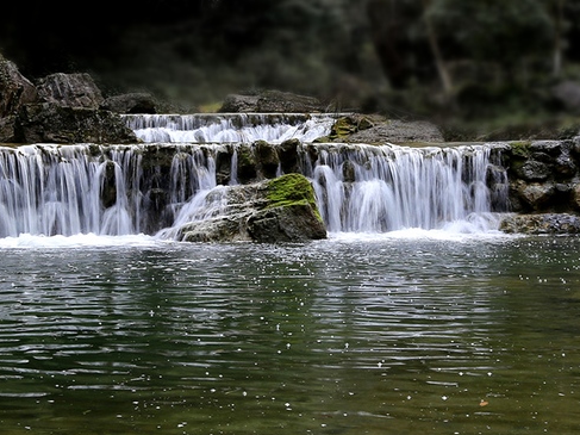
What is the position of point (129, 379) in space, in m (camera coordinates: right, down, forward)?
(-1.03, 1.04, 6.69)

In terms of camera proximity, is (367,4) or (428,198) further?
(367,4)

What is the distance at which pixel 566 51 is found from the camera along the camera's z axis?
3448 cm

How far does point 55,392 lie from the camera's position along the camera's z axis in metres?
6.33

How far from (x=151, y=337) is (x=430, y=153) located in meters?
16.9

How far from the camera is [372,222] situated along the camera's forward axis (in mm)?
22983

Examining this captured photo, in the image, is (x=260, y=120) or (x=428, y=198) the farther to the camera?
(x=260, y=120)

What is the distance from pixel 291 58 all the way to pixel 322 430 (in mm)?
36776

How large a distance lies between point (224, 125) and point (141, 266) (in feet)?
53.0

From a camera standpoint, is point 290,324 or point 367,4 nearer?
point 290,324

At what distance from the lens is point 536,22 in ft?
115

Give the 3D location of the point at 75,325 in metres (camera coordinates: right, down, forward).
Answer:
(-1.84, 0.93, 8.95)

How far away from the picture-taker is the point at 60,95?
33160 millimetres

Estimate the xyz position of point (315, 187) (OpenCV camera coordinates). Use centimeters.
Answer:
(56, -67, 2300)

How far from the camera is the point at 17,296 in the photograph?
36.5 feet

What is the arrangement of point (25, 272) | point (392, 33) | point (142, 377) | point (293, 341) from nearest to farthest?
point (142, 377) < point (293, 341) < point (25, 272) < point (392, 33)

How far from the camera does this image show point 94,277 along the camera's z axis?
13.1m

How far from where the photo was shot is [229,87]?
1624 inches

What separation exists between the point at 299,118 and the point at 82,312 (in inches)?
893

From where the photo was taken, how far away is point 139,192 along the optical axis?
2262 centimetres

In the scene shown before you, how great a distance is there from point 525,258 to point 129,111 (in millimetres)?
20905

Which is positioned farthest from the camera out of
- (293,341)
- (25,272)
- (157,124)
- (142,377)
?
(157,124)

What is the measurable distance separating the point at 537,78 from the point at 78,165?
52.6ft
